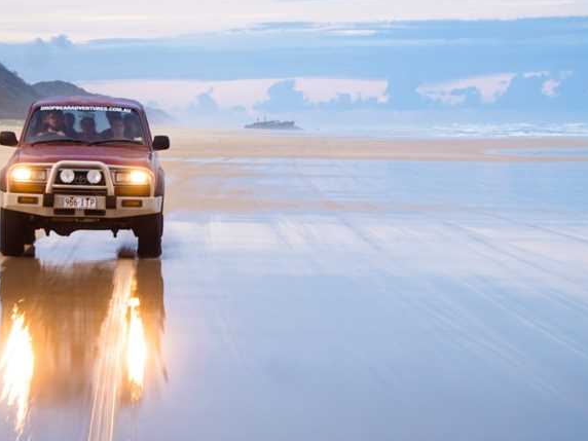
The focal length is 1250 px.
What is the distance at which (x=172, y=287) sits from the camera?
11.2m

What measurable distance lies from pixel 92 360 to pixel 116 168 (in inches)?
215

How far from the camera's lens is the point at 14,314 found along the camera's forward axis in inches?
376

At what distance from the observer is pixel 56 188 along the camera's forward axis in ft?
42.1

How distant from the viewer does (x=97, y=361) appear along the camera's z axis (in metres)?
7.79

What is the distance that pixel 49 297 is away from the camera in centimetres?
1044

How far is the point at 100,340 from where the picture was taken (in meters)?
8.50

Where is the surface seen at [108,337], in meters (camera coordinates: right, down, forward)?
(-1.29, 0.81, 8.61)

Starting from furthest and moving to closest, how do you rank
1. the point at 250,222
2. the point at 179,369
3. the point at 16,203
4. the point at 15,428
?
the point at 250,222 → the point at 16,203 → the point at 179,369 → the point at 15,428

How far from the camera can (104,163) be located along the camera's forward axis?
13.0m

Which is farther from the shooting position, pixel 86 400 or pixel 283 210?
pixel 283 210

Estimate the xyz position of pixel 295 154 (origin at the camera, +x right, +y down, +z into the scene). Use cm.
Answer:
(6, -253, 4791)

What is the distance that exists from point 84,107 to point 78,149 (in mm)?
997

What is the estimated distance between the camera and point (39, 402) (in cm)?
667

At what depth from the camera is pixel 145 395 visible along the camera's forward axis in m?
6.90

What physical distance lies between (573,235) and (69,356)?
10280 mm

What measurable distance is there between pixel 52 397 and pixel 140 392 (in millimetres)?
488

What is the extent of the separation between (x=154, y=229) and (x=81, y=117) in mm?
2012

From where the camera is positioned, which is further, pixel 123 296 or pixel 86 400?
pixel 123 296

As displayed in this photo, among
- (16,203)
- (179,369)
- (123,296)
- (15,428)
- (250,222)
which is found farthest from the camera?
(250,222)

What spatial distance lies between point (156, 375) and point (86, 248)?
6978mm

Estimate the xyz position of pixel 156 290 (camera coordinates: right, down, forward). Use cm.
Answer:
(-121, 62, 1097)
